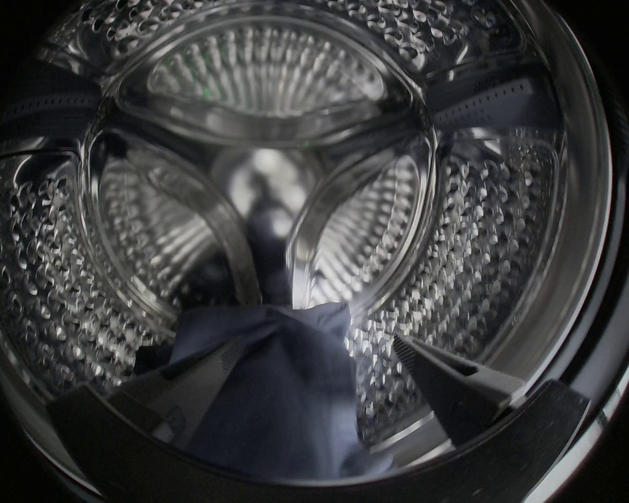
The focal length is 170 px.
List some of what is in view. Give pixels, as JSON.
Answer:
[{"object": "blue garment", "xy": [289, 394]}]

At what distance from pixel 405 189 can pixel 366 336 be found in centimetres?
24.7

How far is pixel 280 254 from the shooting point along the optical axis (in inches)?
6.72

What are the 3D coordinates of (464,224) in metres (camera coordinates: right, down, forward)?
(0.207, -0.038, 0.186)

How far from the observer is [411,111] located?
0.174 m

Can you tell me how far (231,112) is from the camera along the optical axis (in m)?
0.119

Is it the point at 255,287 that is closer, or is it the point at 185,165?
the point at 185,165

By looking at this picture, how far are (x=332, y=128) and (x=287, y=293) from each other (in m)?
0.188

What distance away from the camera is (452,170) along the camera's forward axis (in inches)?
7.47

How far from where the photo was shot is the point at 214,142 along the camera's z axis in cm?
12.1

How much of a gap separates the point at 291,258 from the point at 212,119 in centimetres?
15.8

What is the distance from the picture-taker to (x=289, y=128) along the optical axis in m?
0.135

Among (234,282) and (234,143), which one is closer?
(234,143)

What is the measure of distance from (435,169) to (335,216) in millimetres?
192

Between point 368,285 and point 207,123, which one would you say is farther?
point 368,285

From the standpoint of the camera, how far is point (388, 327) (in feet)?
0.798

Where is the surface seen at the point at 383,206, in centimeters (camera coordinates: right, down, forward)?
(10.4, -6.8, 24.1)

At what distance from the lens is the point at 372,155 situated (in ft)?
0.583
